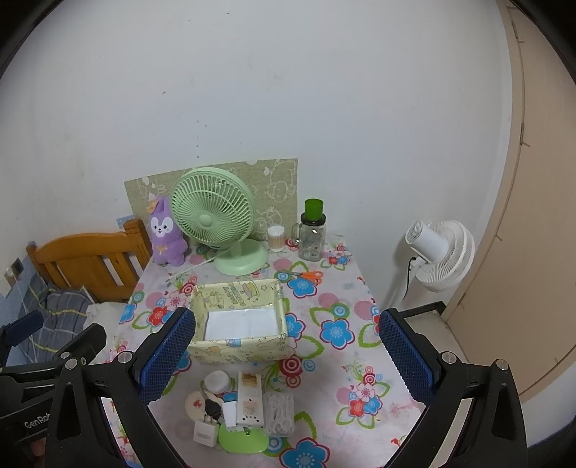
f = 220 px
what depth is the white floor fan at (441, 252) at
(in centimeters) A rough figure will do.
66 centimeters

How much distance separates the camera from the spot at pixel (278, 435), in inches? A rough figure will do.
11 inches

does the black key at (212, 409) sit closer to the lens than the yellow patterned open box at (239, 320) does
Yes

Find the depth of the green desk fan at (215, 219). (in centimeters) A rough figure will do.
48 centimeters

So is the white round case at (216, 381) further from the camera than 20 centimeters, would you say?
Yes

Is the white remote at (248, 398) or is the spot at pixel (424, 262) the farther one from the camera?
The spot at pixel (424, 262)

